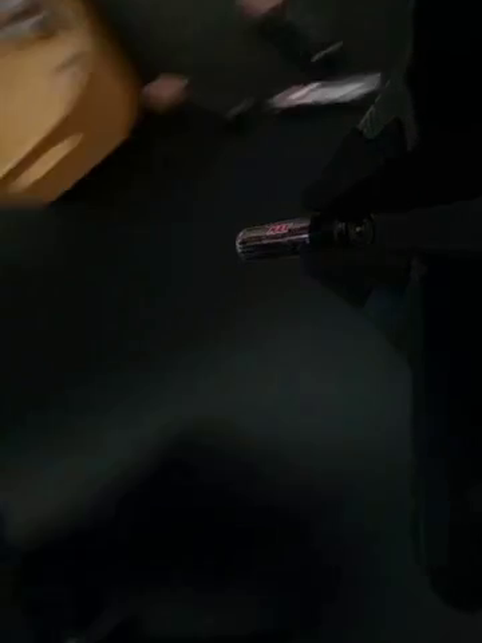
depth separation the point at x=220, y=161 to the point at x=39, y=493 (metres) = 0.059
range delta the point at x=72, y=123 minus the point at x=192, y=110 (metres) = -0.032
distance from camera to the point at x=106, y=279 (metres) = 0.242
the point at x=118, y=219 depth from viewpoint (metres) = 0.235
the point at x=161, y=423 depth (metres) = 0.242
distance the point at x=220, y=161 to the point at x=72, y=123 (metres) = 0.070
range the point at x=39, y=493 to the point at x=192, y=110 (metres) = 0.240
